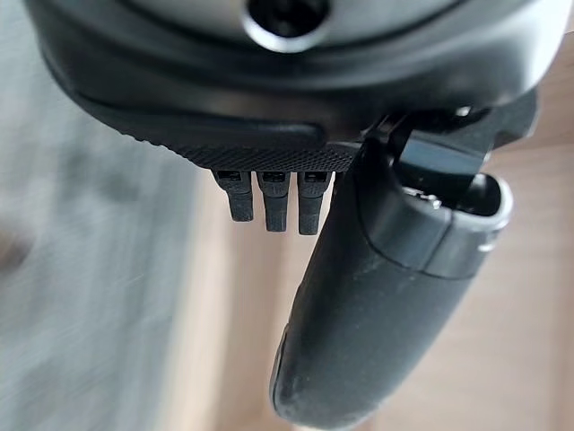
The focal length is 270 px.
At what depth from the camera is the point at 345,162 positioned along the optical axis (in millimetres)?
92

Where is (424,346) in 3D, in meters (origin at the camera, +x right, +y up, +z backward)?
(0.035, -0.034, -0.076)

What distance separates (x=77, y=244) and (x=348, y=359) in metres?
0.649

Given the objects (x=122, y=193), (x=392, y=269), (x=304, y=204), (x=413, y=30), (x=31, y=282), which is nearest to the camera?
(x=413, y=30)

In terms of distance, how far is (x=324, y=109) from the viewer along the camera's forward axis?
5.3 cm

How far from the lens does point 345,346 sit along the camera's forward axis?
0.079m

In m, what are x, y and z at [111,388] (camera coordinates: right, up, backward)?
(-0.407, -0.354, -0.587)

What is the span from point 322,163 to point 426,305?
5.1cm

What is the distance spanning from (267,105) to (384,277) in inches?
1.85

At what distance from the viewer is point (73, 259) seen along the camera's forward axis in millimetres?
536

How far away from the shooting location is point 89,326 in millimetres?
554

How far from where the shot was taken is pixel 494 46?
1.66 inches

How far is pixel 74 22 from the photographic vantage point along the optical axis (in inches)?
1.68

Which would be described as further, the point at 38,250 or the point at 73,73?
the point at 38,250

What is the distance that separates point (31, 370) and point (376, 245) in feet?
2.289

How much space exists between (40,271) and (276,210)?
58.0 centimetres

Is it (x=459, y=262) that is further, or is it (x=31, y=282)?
(x=31, y=282)

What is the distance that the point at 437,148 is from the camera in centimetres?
5.7

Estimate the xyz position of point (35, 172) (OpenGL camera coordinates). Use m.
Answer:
(-0.483, 0.097, -0.493)

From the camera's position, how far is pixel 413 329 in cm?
7.2

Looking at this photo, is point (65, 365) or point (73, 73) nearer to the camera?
point (73, 73)

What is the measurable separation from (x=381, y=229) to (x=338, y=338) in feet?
0.120

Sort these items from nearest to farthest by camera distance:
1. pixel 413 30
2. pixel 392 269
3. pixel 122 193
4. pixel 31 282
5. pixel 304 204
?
pixel 413 30 → pixel 392 269 → pixel 304 204 → pixel 31 282 → pixel 122 193
